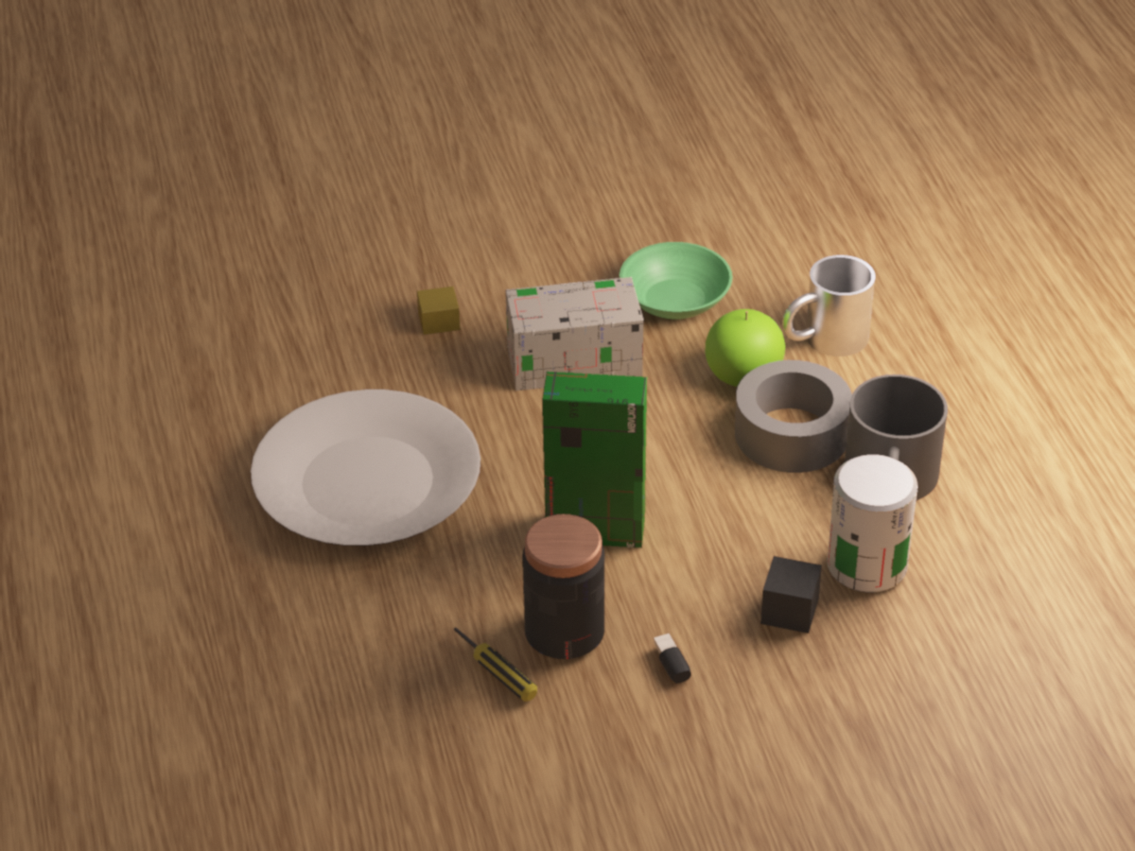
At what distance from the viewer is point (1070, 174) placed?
2595 millimetres

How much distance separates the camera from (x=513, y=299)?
231.8cm

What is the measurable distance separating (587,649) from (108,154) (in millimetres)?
957

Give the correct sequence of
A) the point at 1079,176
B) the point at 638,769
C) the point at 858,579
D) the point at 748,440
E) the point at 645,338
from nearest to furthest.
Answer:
the point at 638,769 < the point at 858,579 < the point at 748,440 < the point at 645,338 < the point at 1079,176

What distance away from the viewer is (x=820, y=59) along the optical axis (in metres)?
2.778

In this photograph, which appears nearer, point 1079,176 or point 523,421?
point 523,421

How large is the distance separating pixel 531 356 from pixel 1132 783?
72.7 cm

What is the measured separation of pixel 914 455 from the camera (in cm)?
215.9

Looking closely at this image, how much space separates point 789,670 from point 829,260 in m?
0.502

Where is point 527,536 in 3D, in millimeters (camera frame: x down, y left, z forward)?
(97, 35, 2003)

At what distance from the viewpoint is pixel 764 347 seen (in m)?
2.281

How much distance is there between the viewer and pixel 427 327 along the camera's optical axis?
7.844 ft

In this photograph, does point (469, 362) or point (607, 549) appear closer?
point (607, 549)

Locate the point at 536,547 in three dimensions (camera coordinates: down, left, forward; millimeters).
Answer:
(105, 27, 1993)

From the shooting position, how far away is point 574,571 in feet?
6.497

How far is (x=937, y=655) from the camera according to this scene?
205.4 centimetres

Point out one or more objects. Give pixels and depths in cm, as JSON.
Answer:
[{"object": "jar", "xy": [564, 586], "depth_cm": 198.6}, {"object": "block", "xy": [791, 594], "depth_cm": 205.1}]

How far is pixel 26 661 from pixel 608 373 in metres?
0.646
